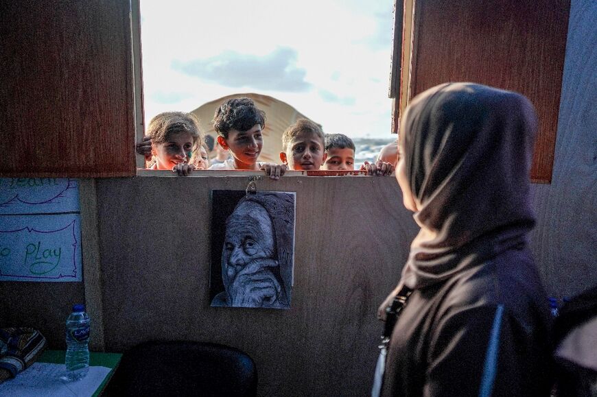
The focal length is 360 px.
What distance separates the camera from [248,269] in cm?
148

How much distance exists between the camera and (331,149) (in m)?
2.67

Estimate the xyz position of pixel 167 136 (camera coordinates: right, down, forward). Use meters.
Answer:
(-0.80, -0.38, 2.22)

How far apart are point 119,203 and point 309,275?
0.83 m

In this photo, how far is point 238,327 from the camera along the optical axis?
5.05 ft

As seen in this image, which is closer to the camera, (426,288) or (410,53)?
(426,288)

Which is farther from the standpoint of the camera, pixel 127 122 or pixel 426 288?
pixel 127 122

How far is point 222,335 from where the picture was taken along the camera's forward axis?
5.06 ft

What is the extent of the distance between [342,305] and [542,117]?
1.09 meters

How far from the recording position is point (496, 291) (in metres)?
0.73

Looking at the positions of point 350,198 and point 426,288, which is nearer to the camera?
point 426,288

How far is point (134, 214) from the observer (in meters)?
1.47

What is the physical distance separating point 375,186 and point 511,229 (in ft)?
2.29

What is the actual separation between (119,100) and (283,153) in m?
1.41

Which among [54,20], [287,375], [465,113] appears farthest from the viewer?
[287,375]

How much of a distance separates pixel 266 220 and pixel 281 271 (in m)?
0.22

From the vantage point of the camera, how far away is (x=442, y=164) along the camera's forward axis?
837 millimetres

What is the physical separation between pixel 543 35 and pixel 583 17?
0.18 metres

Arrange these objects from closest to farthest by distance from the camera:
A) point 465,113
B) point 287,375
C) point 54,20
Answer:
point 465,113 < point 54,20 < point 287,375

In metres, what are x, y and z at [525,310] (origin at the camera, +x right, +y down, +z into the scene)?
(0.46, 0.23, 0.73)

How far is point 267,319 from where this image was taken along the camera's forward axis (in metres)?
1.53

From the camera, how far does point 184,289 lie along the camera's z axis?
151 cm

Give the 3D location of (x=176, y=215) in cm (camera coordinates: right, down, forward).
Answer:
(-50, 7, 147)
